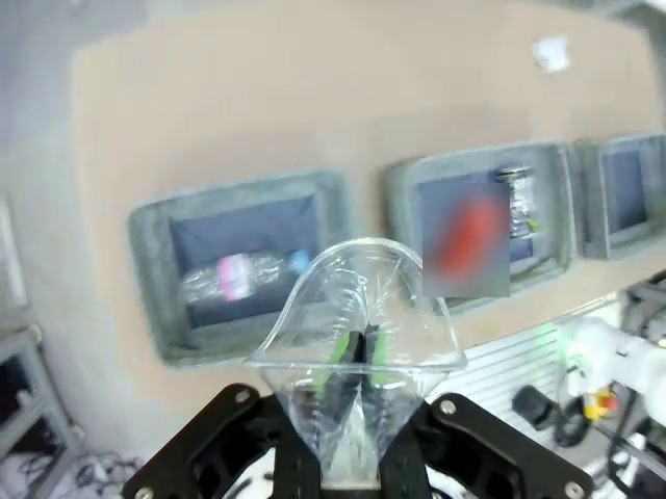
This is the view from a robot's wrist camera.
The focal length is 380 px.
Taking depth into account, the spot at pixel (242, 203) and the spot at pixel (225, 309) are 16 centimeters apart.
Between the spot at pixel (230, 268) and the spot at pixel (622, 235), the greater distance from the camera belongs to the spot at pixel (622, 235).
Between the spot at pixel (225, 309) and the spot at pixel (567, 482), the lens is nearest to the spot at pixel (567, 482).
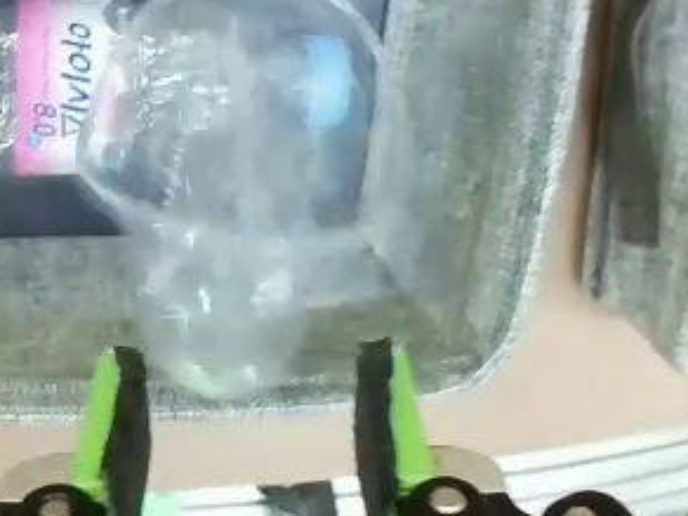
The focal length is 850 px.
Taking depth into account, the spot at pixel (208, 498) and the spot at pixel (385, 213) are 30 centimeters apart.
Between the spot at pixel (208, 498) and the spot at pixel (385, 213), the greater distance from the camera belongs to the spot at pixel (208, 498).
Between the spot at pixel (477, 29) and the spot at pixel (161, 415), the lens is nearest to the spot at pixel (161, 415).
